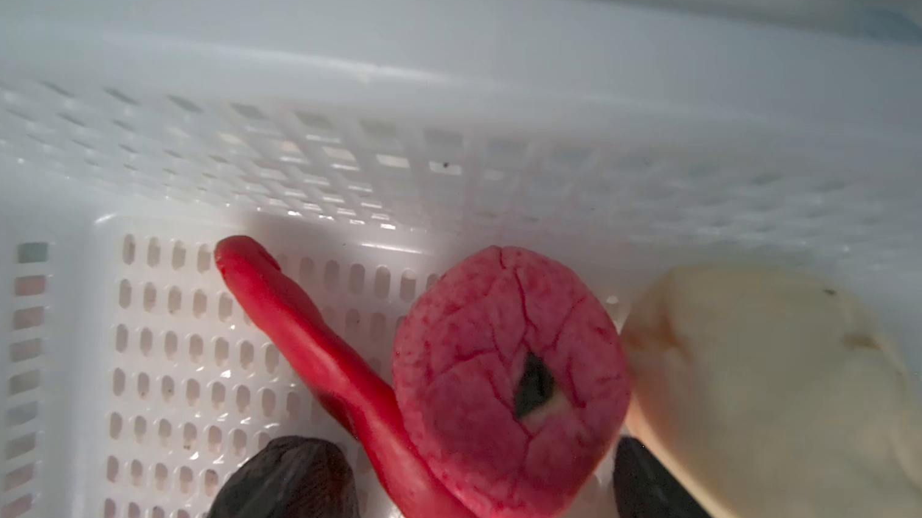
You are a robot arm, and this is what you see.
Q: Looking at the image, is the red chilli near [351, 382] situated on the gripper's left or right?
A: left
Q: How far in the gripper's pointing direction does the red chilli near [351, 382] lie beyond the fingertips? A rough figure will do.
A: 3 centimetres
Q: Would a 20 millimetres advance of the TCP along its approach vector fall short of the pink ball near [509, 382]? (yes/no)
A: no
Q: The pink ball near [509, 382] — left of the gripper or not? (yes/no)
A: no
